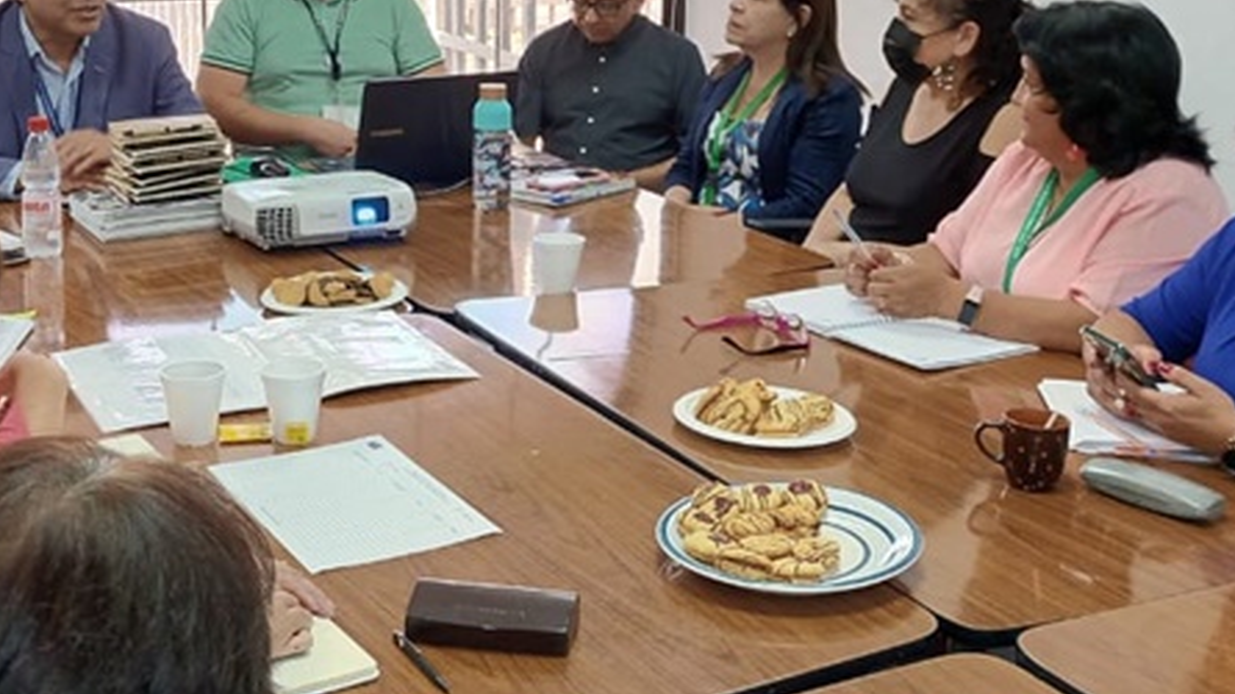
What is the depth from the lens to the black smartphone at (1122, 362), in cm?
202.5
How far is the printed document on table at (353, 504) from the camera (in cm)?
180.4
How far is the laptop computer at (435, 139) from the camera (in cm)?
335.9
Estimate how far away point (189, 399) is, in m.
1.944
